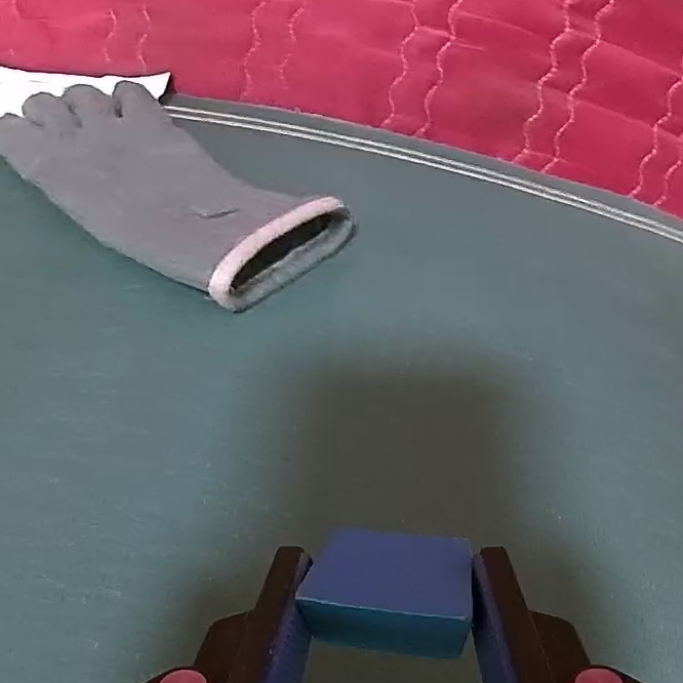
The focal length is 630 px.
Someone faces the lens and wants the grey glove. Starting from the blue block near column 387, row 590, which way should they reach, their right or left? Right.
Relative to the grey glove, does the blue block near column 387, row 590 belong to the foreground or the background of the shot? The foreground.
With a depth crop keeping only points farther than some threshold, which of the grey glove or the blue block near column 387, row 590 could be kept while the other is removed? The grey glove.
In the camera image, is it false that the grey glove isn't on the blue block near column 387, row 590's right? No.
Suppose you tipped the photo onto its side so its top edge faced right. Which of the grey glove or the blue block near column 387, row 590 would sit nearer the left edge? The blue block.
